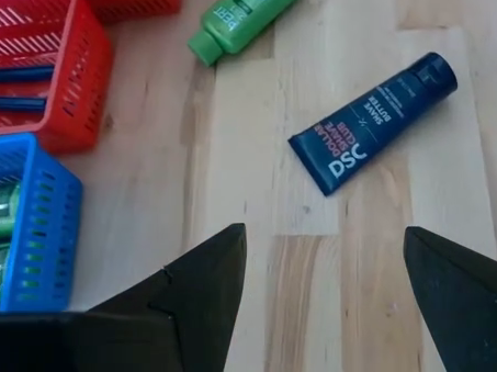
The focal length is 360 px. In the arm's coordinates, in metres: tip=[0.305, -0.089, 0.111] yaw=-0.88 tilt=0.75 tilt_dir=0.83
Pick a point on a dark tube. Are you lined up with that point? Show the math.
Dark tube: at (373, 136)
Spot straight below the gripper: (334, 278)
Offset right in the image ≈ 0.027 m
Offset up in the image ≈ 0.080 m
Image right, in the arm's axes = (cos(yaw), sin(yaw)) = (cos(-0.88), sin(-0.88)) = (0.637, -0.771)
Image up, in the arm's axes = (-sin(yaw), cos(yaw)) = (0.771, 0.637)
Move = offset right × image right + offset up × image up = 0.027 × (0.637, -0.771) + 0.080 × (0.771, 0.637) = (0.079, 0.030) m
Goal = tip + move = (0.305, -0.089) + (0.079, 0.030) = (0.384, -0.059) m
Distance to move = √(0.079² + 0.030²) = 0.085 m
Lined up (within 0.02 m)? 0.085 ≥ 0.02, so no
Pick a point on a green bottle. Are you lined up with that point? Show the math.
Green bottle: at (248, 15)
Spot straight below the gripper: (334, 278)
Offset right in the image ≈ -0.051 m
Offset up in the image ≈ 0.172 m
Image right, in the arm's axes = (cos(yaw), sin(yaw)) = (cos(-0.88), sin(-0.88)) = (0.637, -0.771)
Image up, in the arm's axes = (-sin(yaw), cos(yaw)) = (0.771, 0.637)
Move = offset right × image right + offset up × image up = -0.051 × (0.637, -0.771) + 0.172 × (0.771, 0.637) = (0.100, 0.149) m
Goal = tip + move = (0.305, -0.089) + (0.100, 0.149) = (0.405, 0.060) m
Distance to move = √(0.100² + 0.149²) = 0.179 m
Lined up (within 0.02 m)? 0.179 ≥ 0.02, so no
